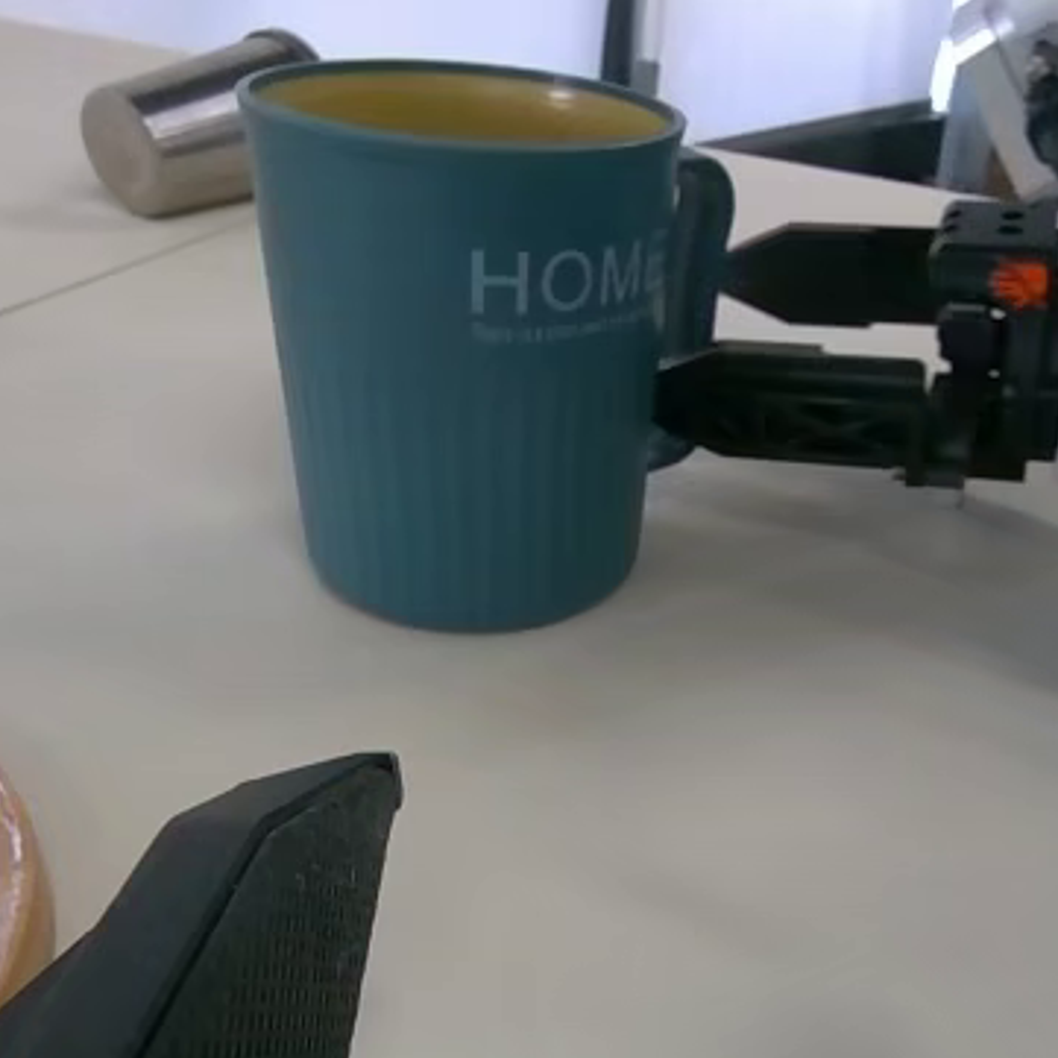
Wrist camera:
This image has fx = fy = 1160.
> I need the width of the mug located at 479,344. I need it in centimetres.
Around 7.2 centimetres, I'd say.
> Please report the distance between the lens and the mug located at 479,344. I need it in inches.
7.8 inches.
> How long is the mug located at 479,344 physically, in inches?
Approximately 4.6 inches.
